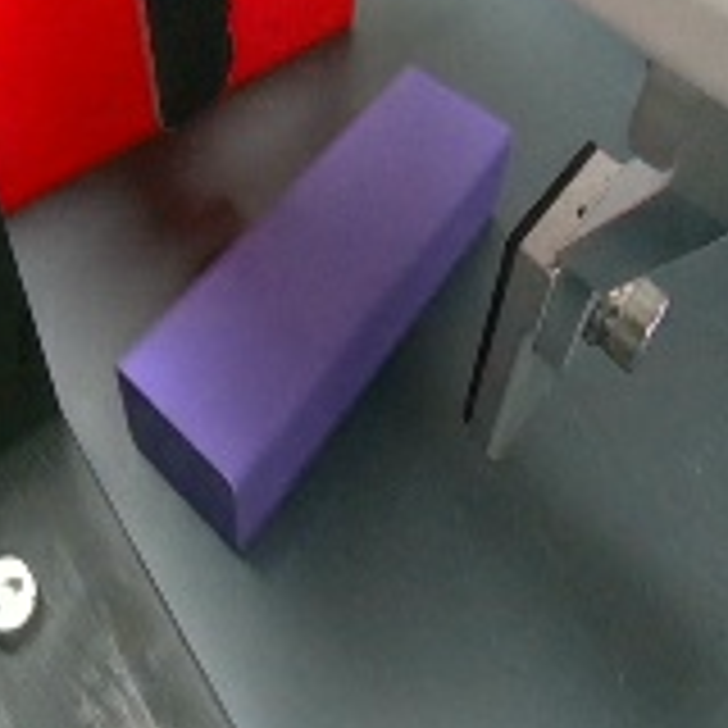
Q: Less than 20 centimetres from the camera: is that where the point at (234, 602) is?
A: Yes.
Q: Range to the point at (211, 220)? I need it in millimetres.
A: Roughly 183 millimetres.
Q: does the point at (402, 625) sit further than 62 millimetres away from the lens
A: Yes.
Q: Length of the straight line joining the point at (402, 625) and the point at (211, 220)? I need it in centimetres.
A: Roughly 9.3 centimetres.
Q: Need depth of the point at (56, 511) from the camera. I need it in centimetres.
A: Roughly 13.2 centimetres.
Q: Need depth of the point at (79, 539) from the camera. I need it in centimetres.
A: Roughly 13.0 centimetres.
